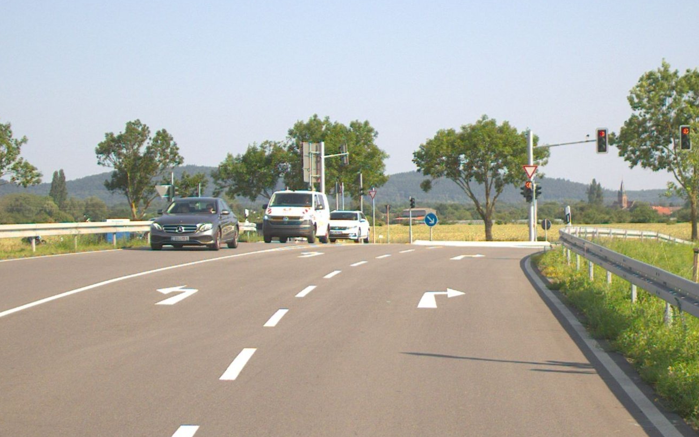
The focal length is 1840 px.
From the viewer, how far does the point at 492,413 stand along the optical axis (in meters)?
13.1

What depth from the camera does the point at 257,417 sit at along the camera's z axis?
12.6 meters

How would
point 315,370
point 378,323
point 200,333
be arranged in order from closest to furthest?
point 315,370
point 200,333
point 378,323

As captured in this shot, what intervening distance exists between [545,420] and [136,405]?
2921 millimetres

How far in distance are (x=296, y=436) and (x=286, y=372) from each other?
14.0 feet

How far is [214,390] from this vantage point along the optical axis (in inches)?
561

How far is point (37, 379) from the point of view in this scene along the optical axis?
49.1ft

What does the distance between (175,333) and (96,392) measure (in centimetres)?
567

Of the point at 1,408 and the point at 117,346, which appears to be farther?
the point at 117,346

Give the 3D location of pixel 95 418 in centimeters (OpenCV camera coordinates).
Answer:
(-171, 134, 1238)

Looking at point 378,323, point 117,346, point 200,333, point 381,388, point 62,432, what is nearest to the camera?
point 62,432

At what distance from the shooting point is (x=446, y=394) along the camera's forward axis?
559 inches

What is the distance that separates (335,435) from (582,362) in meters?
5.83

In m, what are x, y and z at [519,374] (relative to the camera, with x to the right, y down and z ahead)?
(1.46, 1.33, 15.73)

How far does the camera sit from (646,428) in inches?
488

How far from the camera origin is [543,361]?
17.1 m

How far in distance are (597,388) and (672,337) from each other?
2.90 meters

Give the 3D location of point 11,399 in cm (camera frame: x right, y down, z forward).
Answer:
(-246, 130, 1342)

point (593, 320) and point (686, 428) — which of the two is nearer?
point (686, 428)

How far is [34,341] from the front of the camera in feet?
61.6

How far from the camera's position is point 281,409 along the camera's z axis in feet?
43.0

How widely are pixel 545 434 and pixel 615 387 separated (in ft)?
10.1

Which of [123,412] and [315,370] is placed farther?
[315,370]
